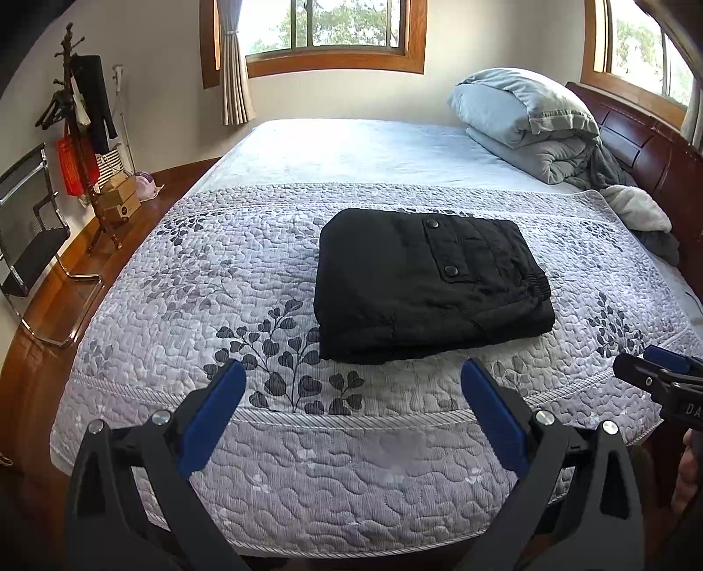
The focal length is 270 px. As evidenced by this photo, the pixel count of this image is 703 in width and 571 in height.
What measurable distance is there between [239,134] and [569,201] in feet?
7.523

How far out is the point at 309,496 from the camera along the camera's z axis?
21.1 cm

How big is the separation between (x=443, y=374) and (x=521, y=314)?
0.131 m

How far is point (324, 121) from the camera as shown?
128.7 centimetres

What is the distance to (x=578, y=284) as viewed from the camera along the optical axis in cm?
41.1

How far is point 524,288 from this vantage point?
0.327 metres

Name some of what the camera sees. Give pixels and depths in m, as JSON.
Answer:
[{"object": "bed", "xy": [352, 145], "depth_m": 1.005}, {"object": "pants", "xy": [433, 281], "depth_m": 0.324}]

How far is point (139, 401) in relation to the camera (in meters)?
0.257

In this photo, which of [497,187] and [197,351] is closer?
[197,351]

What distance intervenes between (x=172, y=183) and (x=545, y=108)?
9.617 ft

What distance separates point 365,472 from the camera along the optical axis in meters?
0.232

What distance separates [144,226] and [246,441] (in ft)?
6.839

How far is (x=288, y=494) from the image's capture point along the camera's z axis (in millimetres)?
210

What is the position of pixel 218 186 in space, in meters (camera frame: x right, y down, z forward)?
(-0.418, -0.325, 0.730)

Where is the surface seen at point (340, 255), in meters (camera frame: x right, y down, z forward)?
(-0.015, -0.044, 0.343)

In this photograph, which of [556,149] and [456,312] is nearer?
[456,312]

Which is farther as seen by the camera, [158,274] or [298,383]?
[158,274]

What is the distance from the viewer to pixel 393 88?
1.679m
